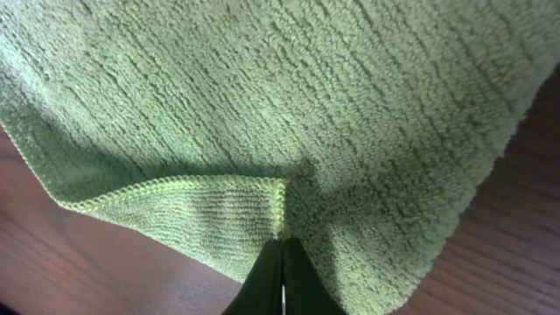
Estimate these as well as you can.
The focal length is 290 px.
Q1. Does reaching the green cloth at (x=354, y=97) mean moving the hand left or right? Answer in a sentence.
A1. Measured against the claw, the green cloth lies right.

Q2. the depth at the green cloth? Use cm. Answer in a sentence.
A2. From the look of it, the green cloth is 8.1 cm from the camera.

